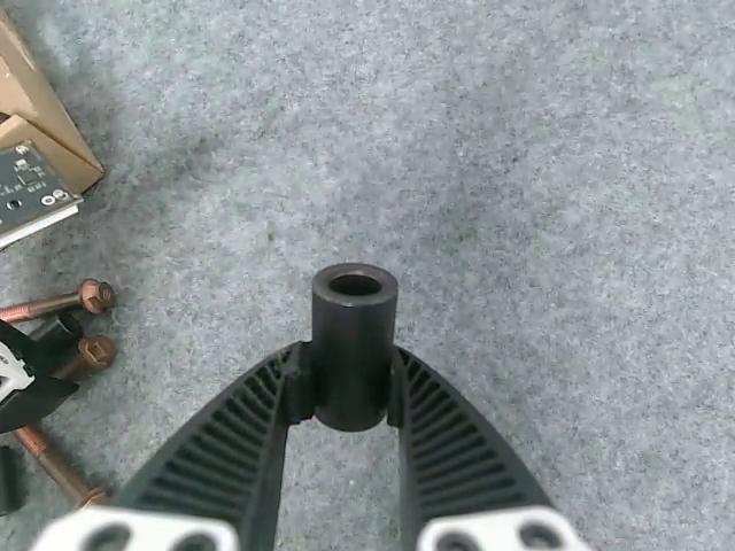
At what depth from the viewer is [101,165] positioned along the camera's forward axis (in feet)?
1.04

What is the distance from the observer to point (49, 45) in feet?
1.15

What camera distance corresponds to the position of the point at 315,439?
10.60 inches

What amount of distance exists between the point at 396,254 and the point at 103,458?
0.19 m

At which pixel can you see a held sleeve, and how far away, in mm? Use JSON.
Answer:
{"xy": [354, 316], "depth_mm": 114}

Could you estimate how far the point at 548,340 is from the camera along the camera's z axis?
0.889 ft

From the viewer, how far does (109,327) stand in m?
0.29

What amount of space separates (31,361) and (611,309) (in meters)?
0.30

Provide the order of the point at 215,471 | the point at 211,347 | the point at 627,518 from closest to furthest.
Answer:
the point at 215,471
the point at 627,518
the point at 211,347

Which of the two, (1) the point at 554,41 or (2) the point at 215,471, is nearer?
(2) the point at 215,471

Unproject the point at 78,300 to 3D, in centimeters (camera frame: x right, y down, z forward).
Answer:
(-16.6, 1.3, 28.8)

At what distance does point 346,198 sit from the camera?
11.87 inches

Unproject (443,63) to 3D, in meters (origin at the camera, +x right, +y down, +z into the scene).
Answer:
(0.040, -0.130, 0.319)

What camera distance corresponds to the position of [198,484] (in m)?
0.08

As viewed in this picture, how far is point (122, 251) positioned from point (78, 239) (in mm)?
30

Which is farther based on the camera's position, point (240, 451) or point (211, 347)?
point (211, 347)

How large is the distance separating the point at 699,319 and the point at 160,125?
32.9 cm

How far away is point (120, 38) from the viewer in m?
0.35
